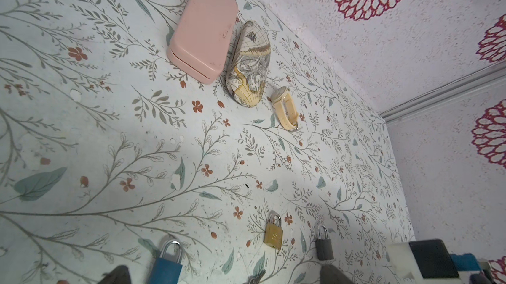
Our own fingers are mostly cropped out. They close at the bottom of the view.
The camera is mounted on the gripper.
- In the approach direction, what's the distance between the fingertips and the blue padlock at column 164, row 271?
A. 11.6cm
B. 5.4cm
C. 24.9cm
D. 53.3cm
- B
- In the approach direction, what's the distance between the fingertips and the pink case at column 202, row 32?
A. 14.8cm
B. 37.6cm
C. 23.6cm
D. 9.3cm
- C
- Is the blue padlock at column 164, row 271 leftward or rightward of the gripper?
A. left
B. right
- A
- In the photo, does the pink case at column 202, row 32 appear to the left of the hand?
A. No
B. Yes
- B
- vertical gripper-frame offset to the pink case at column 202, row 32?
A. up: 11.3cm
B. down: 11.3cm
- A
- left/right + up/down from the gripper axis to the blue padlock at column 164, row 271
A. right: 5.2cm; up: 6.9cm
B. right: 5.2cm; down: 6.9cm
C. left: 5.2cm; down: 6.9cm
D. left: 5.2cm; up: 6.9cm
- C
